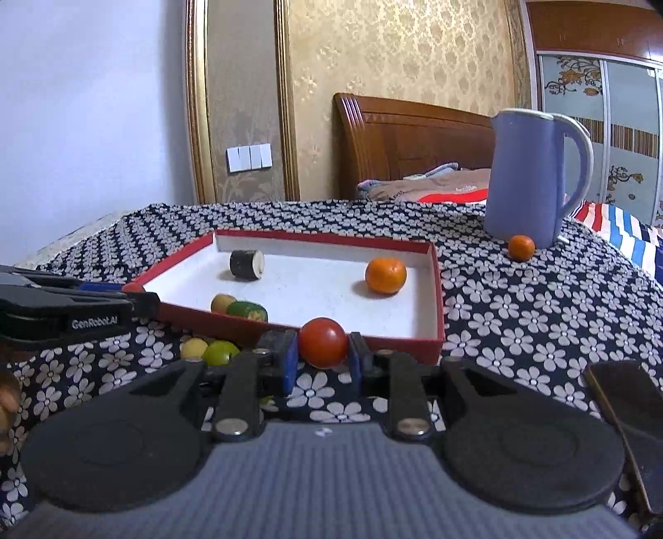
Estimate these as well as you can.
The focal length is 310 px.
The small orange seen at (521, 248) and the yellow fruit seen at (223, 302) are 405 mm apart.
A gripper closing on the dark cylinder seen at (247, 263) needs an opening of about 43 mm.
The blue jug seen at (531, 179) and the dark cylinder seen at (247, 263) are 460 mm apart.
